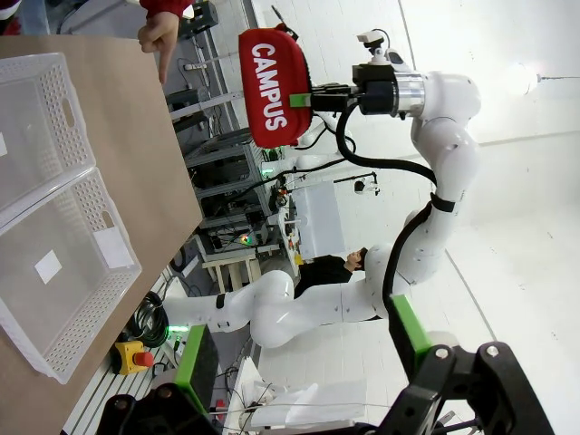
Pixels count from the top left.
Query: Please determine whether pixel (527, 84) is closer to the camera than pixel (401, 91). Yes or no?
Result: No.
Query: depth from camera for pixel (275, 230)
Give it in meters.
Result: 2.9 meters.
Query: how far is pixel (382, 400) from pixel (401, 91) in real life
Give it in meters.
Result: 2.3 meters.
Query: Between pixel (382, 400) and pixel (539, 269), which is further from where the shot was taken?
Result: Pixel (539, 269).
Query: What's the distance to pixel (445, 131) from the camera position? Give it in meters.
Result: 0.5 meters.
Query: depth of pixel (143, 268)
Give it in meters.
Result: 0.7 meters.
